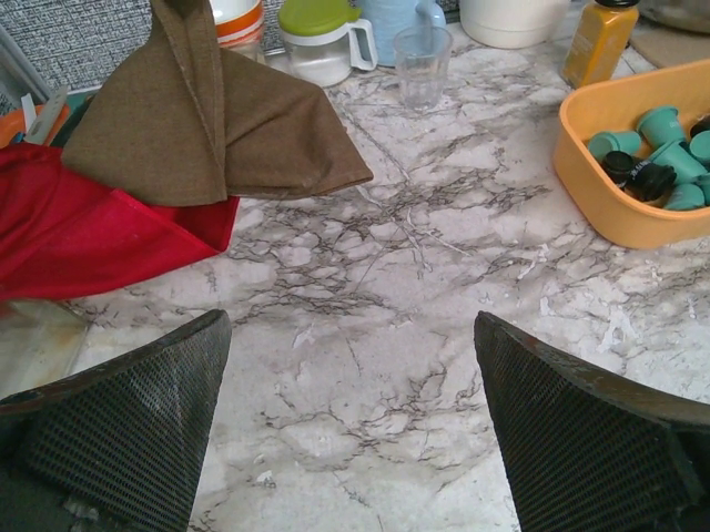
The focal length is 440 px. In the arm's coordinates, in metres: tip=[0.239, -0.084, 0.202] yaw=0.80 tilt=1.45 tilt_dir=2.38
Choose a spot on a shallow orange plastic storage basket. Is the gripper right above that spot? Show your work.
Shallow orange plastic storage basket: pixel (610, 105)
Spot straight below the gripper: (367, 438)
Offset right in the image ≈ 0.246 m
Offset up in the image ≈ 0.295 m
Image right, in the arm's axes = (cos(yaw), sin(yaw)) = (cos(0.80), sin(0.80)) = (0.697, 0.717)
Image up, in the arm's axes = (-sin(yaw), cos(yaw)) = (-0.717, 0.697)
Move = offset right × image right + offset up × image up = 0.246 × (0.697, 0.717) + 0.295 × (-0.717, 0.697) = (-0.040, 0.382) m
Goal = tip + move = (0.239, -0.084) + (-0.040, 0.382) = (0.199, 0.298) m
Length of the move = √((-0.040)² + 0.382²) = 0.384 m
Lined up (within 0.02 m)? 0.384 ≥ 0.02, so no
